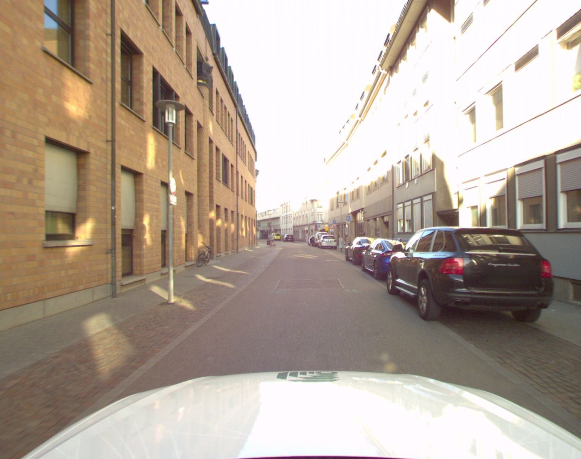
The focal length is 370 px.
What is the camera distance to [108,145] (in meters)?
9.72

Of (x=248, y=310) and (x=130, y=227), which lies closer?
(x=248, y=310)

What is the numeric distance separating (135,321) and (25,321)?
1.93m

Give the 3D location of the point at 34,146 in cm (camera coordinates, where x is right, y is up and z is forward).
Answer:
(-476, 152, 709)

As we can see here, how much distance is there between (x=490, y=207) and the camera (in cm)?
1103

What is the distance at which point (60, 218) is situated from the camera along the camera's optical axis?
8823 millimetres

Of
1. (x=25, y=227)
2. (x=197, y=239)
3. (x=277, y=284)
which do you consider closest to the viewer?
(x=25, y=227)

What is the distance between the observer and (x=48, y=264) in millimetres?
7413

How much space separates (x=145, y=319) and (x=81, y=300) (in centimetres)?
233

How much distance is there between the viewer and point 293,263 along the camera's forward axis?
18791 mm

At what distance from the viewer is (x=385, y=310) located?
23.8ft

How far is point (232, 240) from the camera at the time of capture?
31.3m

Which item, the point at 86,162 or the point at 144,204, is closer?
the point at 86,162

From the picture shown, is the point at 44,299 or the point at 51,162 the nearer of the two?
the point at 44,299

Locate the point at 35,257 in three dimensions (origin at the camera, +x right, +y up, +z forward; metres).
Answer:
(-4.75, -0.53, 7.09)

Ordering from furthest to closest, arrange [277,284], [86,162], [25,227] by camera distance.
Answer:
[277,284] → [86,162] → [25,227]

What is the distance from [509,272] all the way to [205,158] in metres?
17.4

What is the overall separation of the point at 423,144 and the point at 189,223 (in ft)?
37.9

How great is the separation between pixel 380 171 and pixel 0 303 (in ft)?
78.5

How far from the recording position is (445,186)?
15.4m

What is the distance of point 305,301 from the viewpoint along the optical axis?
8124mm

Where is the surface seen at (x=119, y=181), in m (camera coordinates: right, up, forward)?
(-4.63, 1.30, 10.29)

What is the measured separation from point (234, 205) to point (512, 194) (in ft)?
79.6
